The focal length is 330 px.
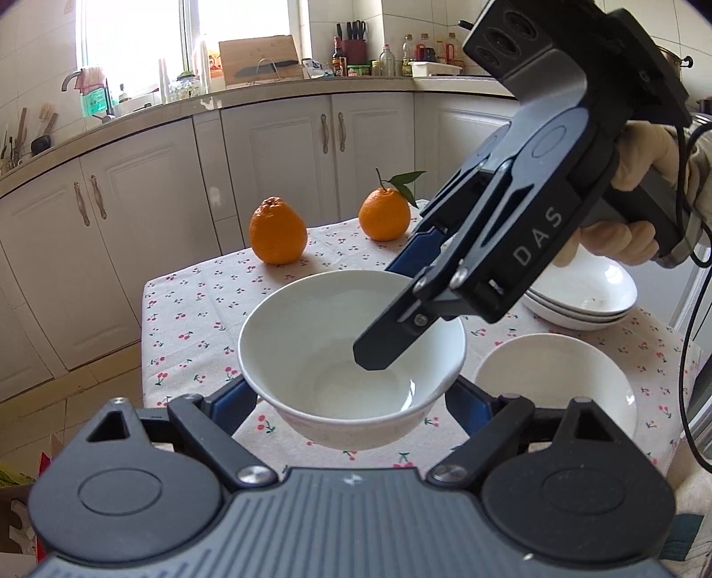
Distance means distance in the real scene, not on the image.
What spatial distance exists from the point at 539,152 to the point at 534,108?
0.189ft

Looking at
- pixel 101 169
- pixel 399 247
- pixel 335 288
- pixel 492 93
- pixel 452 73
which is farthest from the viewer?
pixel 452 73

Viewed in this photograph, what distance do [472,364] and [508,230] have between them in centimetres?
22.9

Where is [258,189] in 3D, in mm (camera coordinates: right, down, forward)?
(-313, -365, 1034)

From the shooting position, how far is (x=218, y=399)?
0.11 m

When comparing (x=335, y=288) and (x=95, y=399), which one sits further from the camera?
(x=95, y=399)

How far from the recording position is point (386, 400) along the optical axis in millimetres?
174

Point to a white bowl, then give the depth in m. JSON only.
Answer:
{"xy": [338, 356], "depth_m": 0.195}

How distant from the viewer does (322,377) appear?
187 mm

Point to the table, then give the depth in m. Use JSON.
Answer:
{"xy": [200, 303], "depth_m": 0.392}

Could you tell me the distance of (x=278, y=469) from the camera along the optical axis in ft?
0.70

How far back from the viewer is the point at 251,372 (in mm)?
140

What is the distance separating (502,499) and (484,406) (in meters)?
0.07

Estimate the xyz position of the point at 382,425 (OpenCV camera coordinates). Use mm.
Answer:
(11, 46, 115)

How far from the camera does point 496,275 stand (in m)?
0.09

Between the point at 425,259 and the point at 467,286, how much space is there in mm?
105

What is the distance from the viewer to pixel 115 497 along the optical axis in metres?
0.04

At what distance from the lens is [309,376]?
0.603ft

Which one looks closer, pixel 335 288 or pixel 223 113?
pixel 335 288
